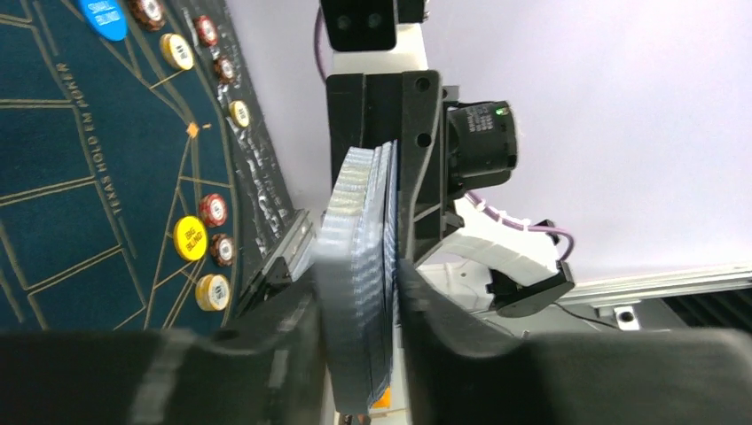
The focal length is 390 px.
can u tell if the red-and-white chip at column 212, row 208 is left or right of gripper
left
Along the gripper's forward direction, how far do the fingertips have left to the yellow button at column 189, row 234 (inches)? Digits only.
7.0
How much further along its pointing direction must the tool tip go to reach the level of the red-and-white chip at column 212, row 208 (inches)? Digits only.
9.1
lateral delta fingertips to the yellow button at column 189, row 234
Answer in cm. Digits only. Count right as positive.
-20.1
